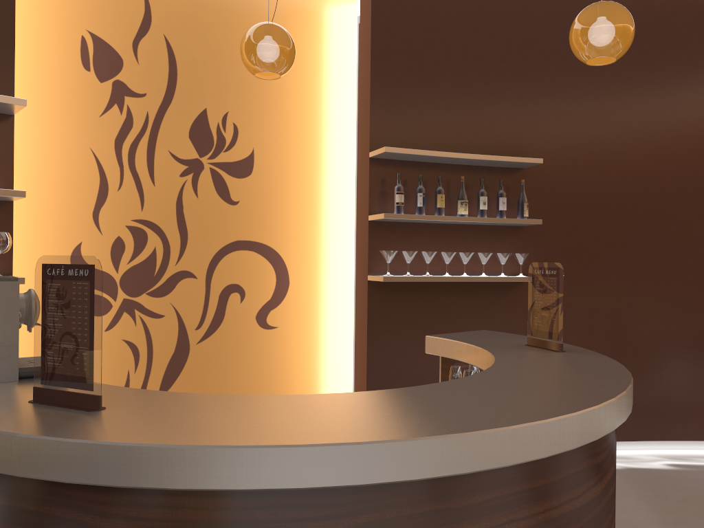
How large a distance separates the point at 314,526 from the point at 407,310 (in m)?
3.07

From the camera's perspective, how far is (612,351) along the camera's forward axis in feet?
15.9

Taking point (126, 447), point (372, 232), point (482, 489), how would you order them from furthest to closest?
point (372, 232), point (482, 489), point (126, 447)

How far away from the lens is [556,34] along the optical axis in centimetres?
475

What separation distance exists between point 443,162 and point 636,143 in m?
1.64

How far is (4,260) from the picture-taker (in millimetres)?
3134

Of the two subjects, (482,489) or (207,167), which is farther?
(207,167)

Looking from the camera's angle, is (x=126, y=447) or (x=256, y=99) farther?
(x=256, y=99)

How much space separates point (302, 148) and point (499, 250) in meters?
1.74

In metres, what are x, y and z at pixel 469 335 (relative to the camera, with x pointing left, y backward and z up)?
(-0.66, -3.43, -0.40)

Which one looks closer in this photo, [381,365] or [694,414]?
[381,365]

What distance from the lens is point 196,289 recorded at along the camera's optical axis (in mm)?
4445

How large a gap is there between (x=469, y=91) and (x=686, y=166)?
190 centimetres

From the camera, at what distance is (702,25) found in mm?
4877

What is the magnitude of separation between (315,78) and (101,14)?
1.63m

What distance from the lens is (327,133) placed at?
499cm

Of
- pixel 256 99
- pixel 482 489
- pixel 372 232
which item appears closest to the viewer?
pixel 482 489

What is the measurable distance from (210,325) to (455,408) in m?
3.10

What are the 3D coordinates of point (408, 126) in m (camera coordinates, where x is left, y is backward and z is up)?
(-0.41, -4.41, 1.00)

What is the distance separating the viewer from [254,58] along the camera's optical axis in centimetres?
317

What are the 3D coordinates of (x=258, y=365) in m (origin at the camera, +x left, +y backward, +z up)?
(0.72, -4.70, -0.78)

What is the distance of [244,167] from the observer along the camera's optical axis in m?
4.62

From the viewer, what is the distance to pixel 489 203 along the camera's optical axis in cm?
463
